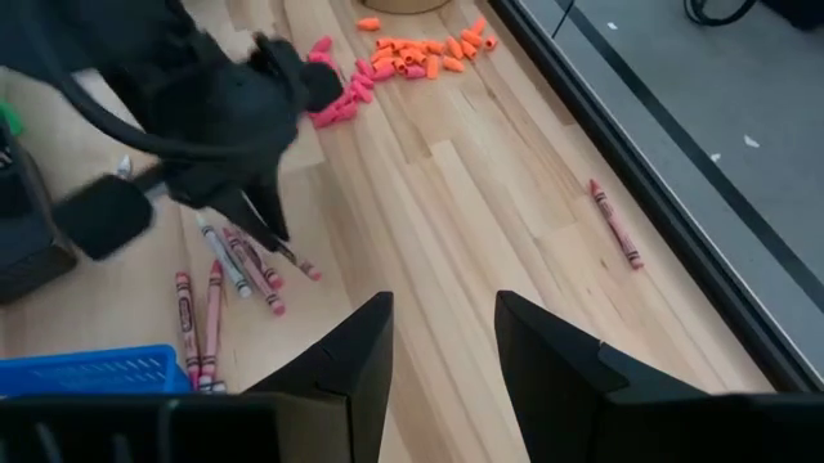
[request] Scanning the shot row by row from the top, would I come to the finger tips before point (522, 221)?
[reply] no
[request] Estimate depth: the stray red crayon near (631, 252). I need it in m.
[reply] 0.357
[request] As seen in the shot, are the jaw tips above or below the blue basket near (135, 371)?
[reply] above
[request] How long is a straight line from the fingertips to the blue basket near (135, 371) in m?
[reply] 0.263
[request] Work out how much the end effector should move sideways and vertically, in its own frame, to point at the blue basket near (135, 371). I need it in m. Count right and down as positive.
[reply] (-0.191, +0.126)
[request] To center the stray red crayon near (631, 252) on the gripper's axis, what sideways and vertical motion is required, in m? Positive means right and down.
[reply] (+0.181, +0.084)
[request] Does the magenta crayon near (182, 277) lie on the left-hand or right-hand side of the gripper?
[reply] left
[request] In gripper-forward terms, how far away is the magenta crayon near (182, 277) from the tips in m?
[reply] 0.201
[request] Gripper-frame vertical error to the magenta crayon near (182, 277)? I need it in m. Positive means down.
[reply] +0.092
